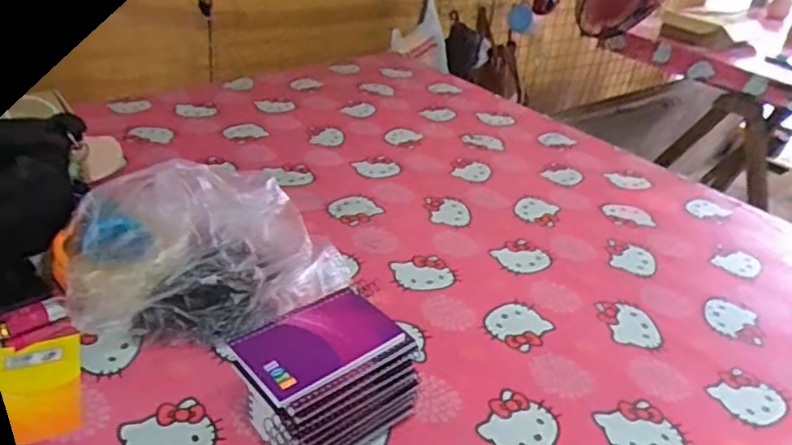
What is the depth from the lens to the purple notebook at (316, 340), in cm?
53.4
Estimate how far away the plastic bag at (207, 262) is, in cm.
73.5
